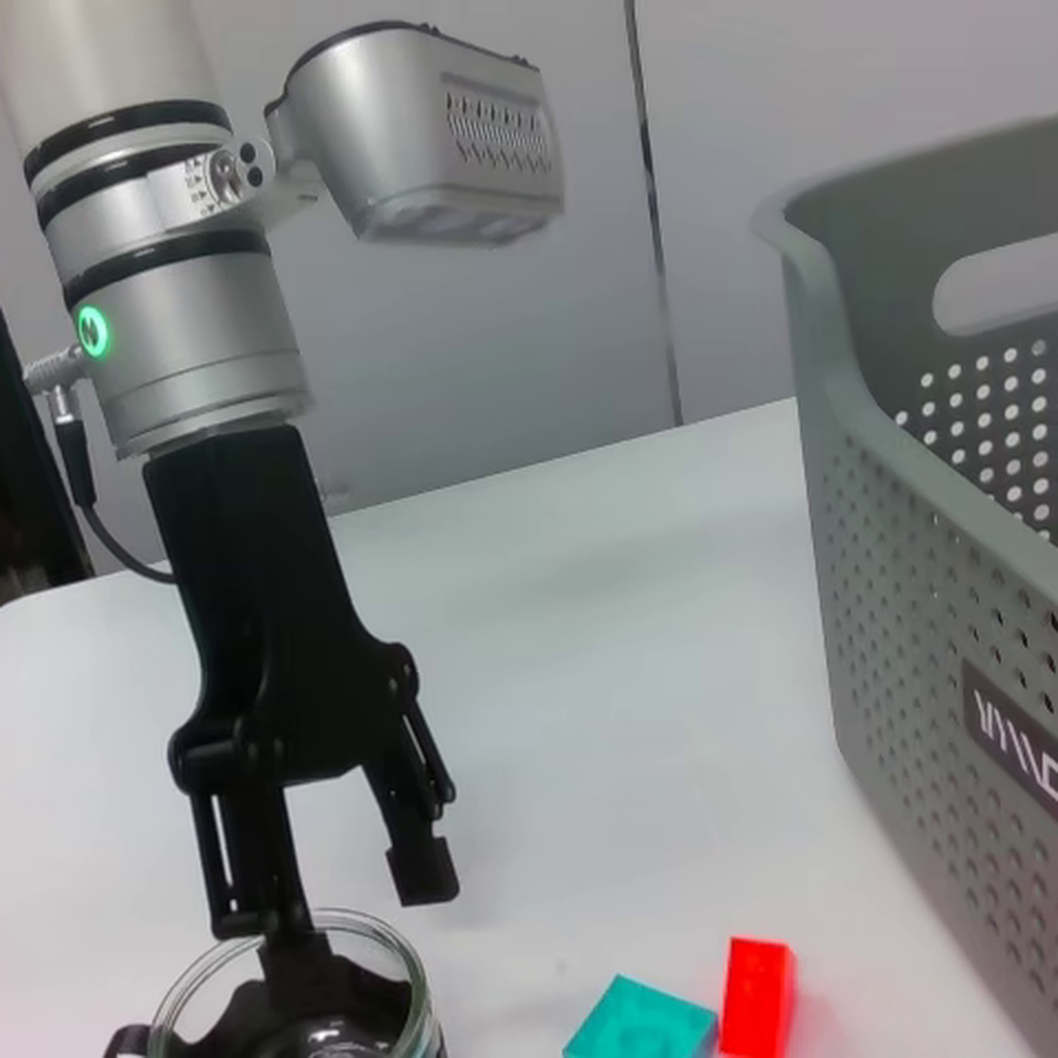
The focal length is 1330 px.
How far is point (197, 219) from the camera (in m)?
0.340
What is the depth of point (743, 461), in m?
0.681
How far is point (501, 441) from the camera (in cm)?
82.7
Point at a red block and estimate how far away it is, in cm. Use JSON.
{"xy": [761, 979], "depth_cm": 36.5}
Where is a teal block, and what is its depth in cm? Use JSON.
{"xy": [638, 1023], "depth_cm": 36.8}
